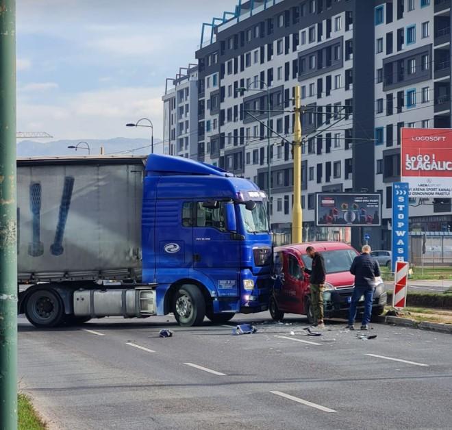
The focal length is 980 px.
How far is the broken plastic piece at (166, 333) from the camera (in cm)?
2026.6
